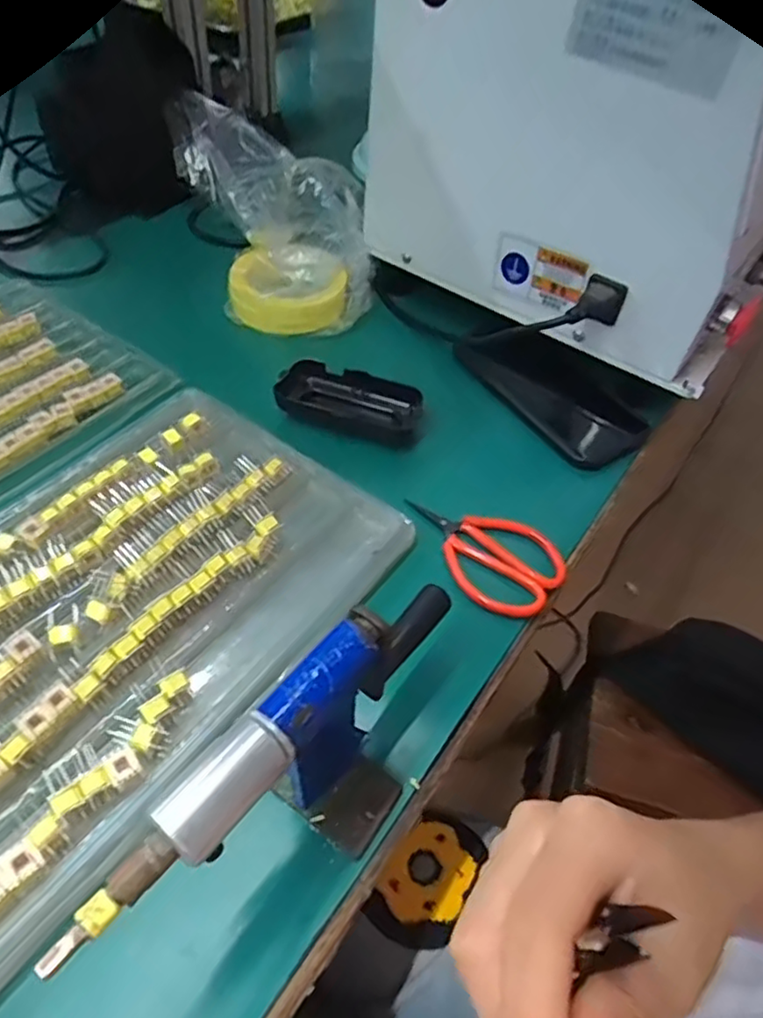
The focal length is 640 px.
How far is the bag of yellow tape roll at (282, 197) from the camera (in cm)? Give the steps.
Edge pixels: (191, 90), (346, 330)
True size: about 27.4 cm
Size in pixels = sqrt((346 - 191)^2 + (330 - 90)^2) = 286 px
Depth = focal length * true size / size in pixels = 640 * 27.4 / 286 = 61.3 cm
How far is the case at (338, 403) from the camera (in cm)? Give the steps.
Edge pixels: (275, 383), (421, 423)
True size: about 12.0 cm
Size in pixels = sqrt((421 - 275)^2 + (423 - 383)^2) = 151 px
Depth = focal length * true size / size in pixels = 640 * 12.0 / 151 = 50.9 cm
